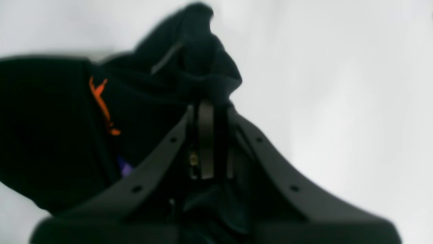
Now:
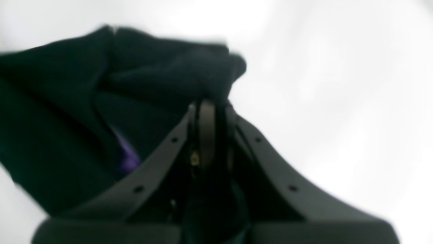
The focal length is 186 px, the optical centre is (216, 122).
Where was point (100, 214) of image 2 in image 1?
on the gripper
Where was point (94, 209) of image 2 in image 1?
on the gripper
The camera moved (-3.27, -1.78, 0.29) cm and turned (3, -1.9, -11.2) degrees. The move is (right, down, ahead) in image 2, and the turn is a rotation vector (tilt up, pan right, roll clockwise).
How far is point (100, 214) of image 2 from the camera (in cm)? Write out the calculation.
Same point in image 1: it moves with the camera, so can't triangulate
Depth by eye: about 4.6 cm
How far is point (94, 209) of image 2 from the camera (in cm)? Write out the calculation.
Same point in image 1: it moves with the camera, so can't triangulate
Depth by eye: about 4.8 cm
